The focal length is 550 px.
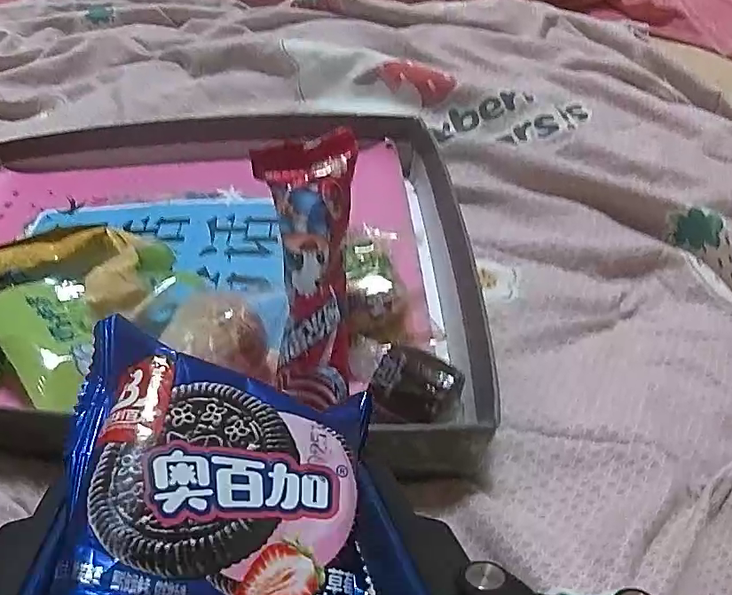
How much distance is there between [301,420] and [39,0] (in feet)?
2.36

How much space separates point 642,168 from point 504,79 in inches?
6.55

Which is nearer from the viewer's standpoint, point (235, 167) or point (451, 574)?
point (451, 574)

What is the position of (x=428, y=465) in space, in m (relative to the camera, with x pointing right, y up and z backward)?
(0.023, -0.055, -0.177)

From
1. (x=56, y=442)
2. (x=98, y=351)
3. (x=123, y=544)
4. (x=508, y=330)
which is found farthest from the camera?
(x=508, y=330)

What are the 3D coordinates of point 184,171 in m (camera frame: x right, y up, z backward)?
(-0.112, 0.081, -0.326)

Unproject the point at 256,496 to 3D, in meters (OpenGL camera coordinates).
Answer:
(-0.018, -0.034, -0.089)

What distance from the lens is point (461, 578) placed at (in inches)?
3.01

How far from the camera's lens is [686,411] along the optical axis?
0.19 meters

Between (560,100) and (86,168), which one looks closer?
(86,168)

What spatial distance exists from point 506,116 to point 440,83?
54mm

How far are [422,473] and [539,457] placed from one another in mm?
45

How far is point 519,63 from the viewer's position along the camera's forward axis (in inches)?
18.05

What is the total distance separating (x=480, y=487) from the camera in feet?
0.60

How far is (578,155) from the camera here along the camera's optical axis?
322mm

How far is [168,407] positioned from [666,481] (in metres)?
0.17

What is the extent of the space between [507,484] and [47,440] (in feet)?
0.55

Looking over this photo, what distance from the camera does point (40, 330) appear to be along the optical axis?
191 millimetres

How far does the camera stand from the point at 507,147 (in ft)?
1.07

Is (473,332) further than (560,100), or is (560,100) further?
(560,100)

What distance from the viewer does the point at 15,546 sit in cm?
6.8

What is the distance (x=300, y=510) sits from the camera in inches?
3.61

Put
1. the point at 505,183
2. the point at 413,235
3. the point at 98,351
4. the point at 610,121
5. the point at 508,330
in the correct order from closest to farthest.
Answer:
the point at 98,351 → the point at 508,330 → the point at 413,235 → the point at 505,183 → the point at 610,121
